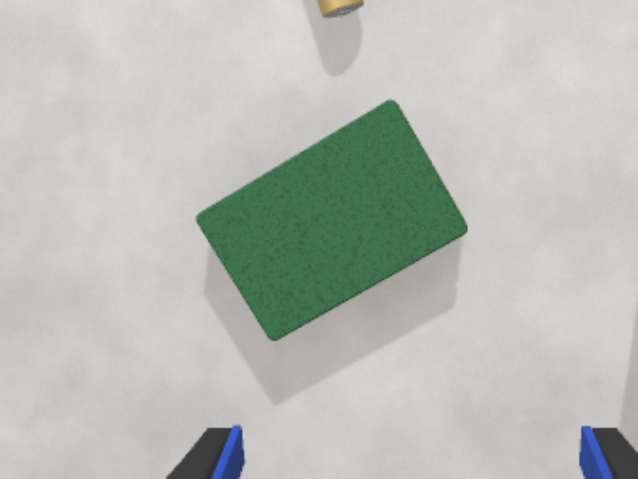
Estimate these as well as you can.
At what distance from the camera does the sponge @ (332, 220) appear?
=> 11.6 inches
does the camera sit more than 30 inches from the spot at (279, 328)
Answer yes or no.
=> No
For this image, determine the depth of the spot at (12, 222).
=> 13.5 inches
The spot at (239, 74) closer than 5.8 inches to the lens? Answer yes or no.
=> No
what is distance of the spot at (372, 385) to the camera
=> 13.0 inches
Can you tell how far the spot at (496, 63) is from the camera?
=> 11.8 inches
